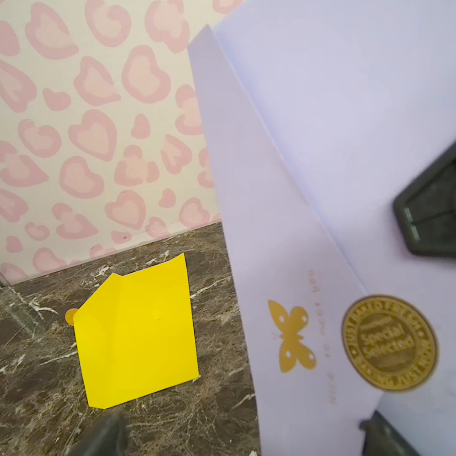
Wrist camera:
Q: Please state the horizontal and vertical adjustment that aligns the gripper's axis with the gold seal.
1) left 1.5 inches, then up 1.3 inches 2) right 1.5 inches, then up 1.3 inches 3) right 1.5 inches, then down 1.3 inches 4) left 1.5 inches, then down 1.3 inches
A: 2)
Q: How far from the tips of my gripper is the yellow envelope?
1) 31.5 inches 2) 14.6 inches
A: 2)
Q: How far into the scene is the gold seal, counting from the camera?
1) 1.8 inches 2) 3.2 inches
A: 2)
